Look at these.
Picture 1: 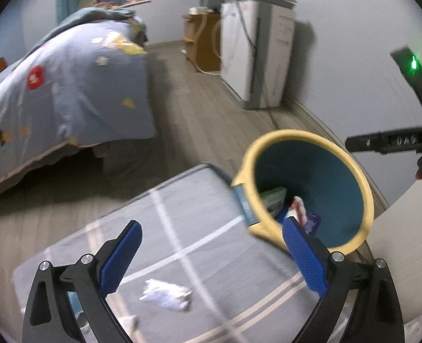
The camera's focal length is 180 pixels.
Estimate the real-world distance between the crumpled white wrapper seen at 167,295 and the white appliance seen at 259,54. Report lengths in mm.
866mm.
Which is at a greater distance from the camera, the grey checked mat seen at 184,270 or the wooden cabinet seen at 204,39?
The wooden cabinet.
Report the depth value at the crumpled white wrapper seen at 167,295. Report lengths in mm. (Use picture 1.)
176mm.
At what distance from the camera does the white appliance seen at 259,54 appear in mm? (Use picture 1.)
643mm.
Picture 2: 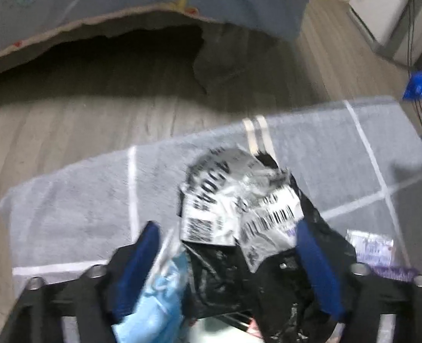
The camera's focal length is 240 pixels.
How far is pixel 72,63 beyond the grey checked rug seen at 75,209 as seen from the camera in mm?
424mm.
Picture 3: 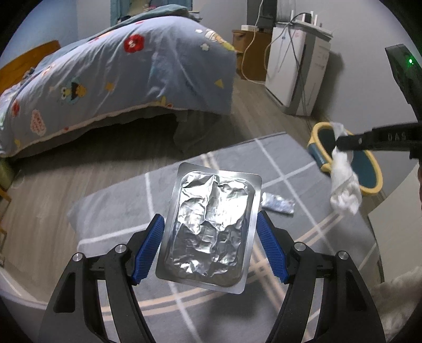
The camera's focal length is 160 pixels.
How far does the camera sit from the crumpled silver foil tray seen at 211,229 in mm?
107mm.
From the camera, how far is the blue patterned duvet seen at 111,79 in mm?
423mm.
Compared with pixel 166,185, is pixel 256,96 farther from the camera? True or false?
True.
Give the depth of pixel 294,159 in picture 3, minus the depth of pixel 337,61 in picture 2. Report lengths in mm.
-300mm.
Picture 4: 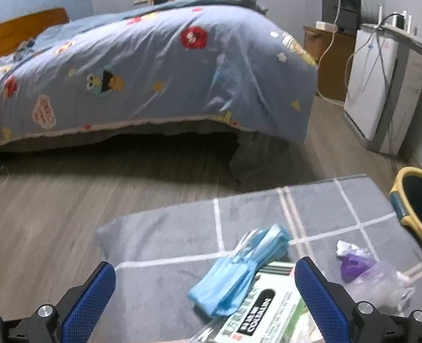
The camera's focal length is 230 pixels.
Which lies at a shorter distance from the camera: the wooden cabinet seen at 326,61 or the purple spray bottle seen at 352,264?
The purple spray bottle.
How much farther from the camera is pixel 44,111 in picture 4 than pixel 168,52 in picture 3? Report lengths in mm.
309mm.
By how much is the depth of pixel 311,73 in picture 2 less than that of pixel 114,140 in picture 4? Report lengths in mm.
396mm.
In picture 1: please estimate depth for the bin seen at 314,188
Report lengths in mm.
396mm.
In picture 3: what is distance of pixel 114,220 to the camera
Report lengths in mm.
231mm.
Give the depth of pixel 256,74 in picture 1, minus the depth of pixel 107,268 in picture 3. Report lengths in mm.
671mm.
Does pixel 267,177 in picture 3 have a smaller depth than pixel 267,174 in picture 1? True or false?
True.
